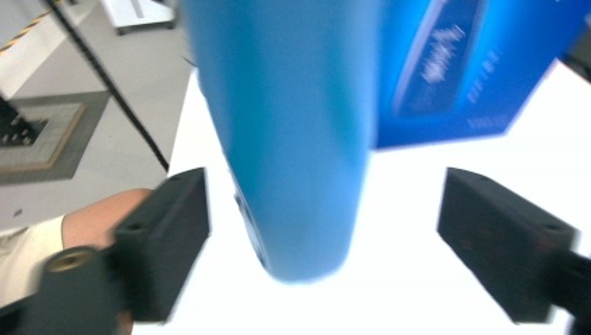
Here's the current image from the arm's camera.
The camera's distance to the spot at pixel (364, 244) comes out to 10.4 inches.
The spot at pixel (22, 103) lies at roughly 62.6 inches from the camera.
From where the picture was taken, the spot at pixel (14, 150) is about 54.1 inches away.
The spot at pixel (151, 304) lies at a distance from the spot at pixel (22, 103) of about 82.9 inches.
The spot at pixel (151, 304) has a depth from the camera of 2.6 inches.
The spot at pixel (413, 296) has a depth from the camera of 9.3 inches.
